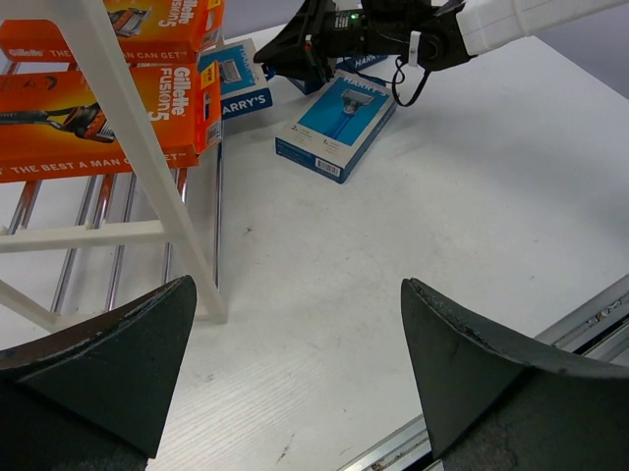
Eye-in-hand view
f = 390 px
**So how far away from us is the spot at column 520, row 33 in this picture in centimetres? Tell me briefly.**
It's roughly 39 centimetres from the lens.

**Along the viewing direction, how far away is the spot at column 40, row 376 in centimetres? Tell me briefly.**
Approximately 6 centimetres.

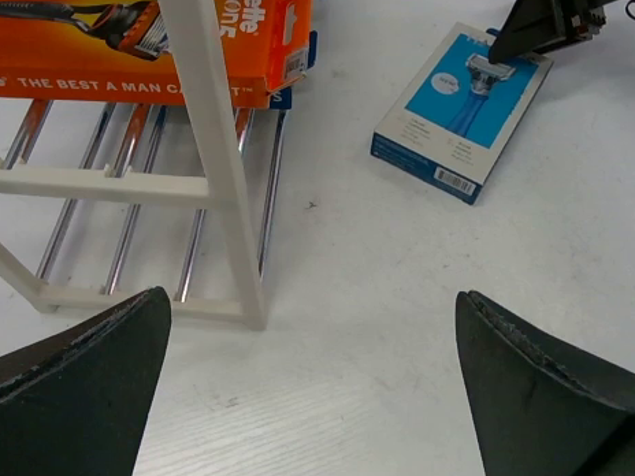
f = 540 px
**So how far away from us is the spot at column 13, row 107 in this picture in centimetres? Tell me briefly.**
It's roughly 55 centimetres from the lens.

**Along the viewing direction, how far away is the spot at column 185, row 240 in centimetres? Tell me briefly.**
Approximately 48 centimetres.

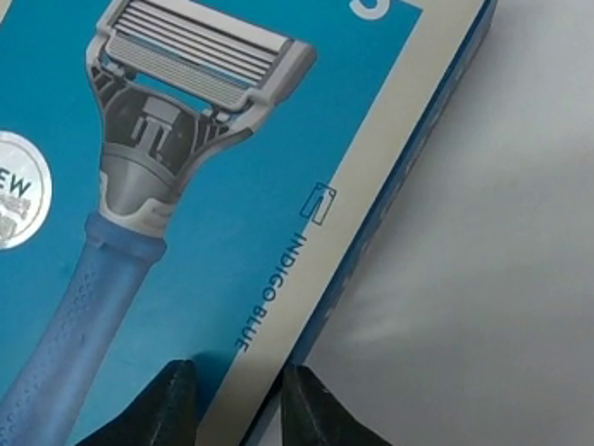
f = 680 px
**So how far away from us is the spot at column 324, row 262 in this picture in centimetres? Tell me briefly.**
It's roughly 14 centimetres from the lens.

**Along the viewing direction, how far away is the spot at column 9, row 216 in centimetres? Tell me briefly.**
Approximately 15 centimetres.

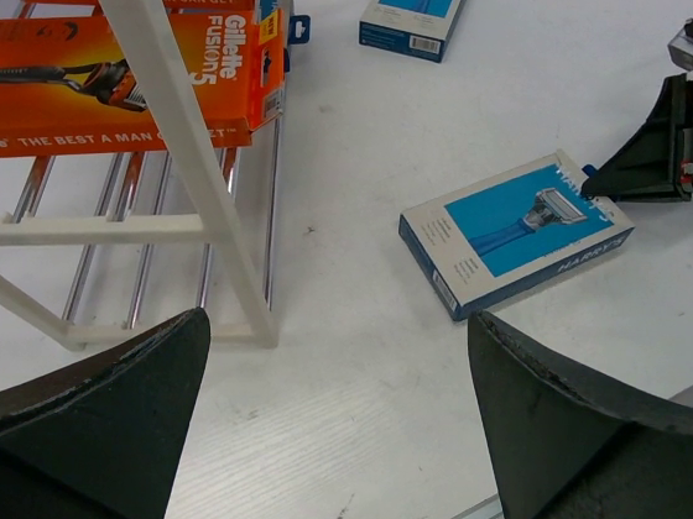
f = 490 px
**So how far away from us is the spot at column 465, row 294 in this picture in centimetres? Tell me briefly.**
It's roughly 42 centimetres from the lens.

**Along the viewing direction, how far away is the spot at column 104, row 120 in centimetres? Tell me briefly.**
Approximately 28 centimetres.

